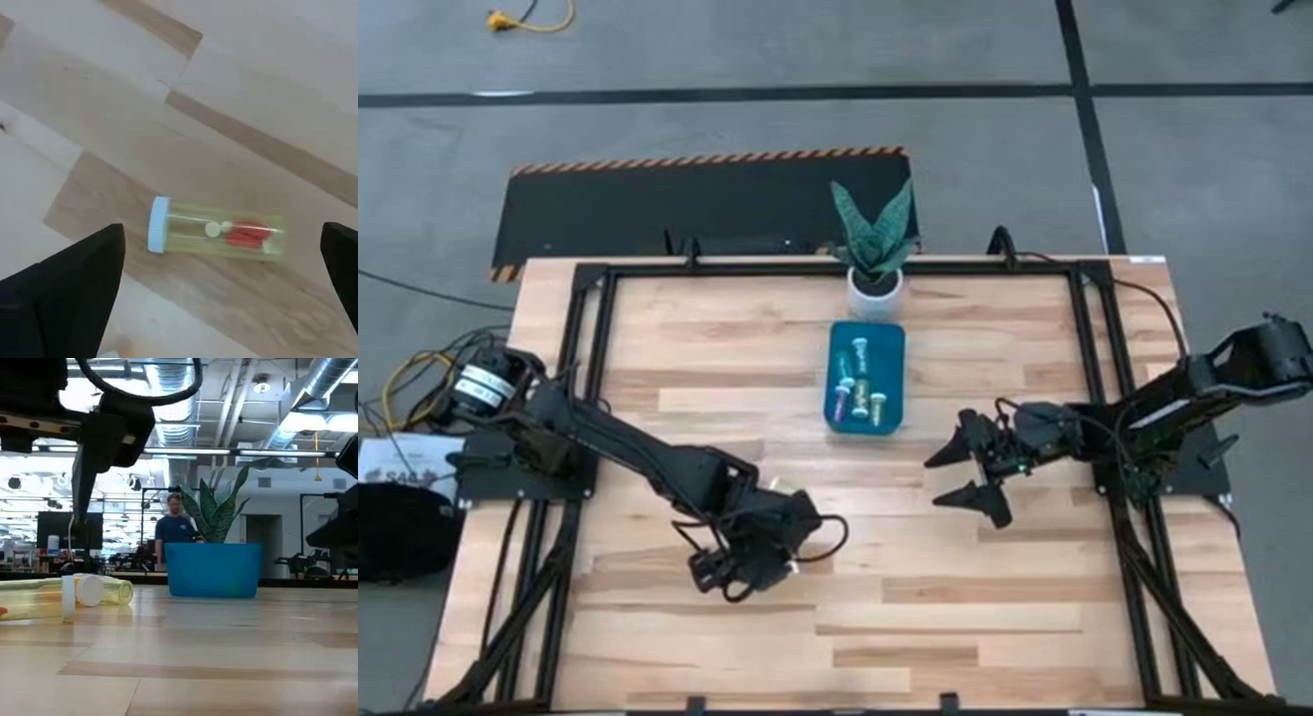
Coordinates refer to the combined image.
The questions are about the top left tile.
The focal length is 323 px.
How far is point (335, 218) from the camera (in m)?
0.166
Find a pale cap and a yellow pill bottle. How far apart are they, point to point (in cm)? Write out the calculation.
Pale cap: at (159, 224), depth ≈ 15.1 cm
Yellow pill bottle: at (216, 231), depth ≈ 16.9 cm
Difference across the image ≈ 2.8 cm
Depth difference = 16.9 − 15.1 = 1.8 cm
Straight-line distance = √(difference across the image² + depth difference²) = √(2.8² + 1.8²) = 3.3 cm
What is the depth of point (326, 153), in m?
0.169
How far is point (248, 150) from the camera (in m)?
0.172
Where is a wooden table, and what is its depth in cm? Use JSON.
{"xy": [355, 90], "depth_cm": 17.0}
